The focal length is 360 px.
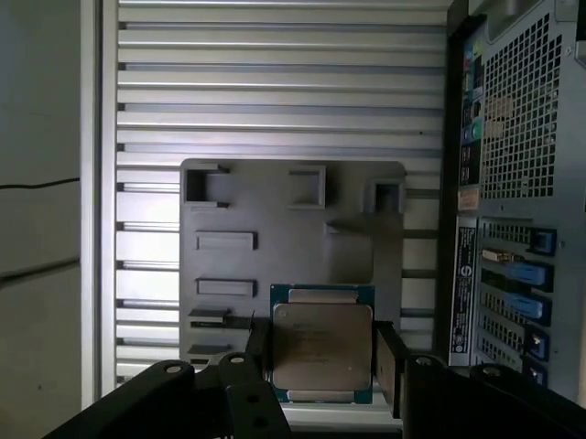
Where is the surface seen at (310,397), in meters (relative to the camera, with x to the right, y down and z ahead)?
(0.007, 0.076, 0.157)

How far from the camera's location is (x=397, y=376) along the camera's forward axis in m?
0.121

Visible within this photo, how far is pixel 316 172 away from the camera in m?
0.323

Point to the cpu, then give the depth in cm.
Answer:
(322, 343), 15.5 cm

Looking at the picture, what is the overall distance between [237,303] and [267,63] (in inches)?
9.35

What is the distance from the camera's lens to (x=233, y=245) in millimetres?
345

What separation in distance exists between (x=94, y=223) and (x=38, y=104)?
1.140m

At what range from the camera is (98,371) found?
372mm

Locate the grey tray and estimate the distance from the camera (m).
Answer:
(276,210), 0.352 m

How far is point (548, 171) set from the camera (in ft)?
0.693

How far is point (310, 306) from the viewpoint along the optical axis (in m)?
0.155

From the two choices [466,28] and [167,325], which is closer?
[466,28]

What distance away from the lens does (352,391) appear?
0.513 ft

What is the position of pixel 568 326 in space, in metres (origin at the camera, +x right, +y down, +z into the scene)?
(0.147, 0.055, 0.192)

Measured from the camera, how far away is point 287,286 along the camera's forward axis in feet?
0.524

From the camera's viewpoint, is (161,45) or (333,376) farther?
(161,45)

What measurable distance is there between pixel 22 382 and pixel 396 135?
1.552 metres

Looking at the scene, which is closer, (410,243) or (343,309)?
(343,309)

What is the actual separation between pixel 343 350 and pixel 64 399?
150.9 centimetres
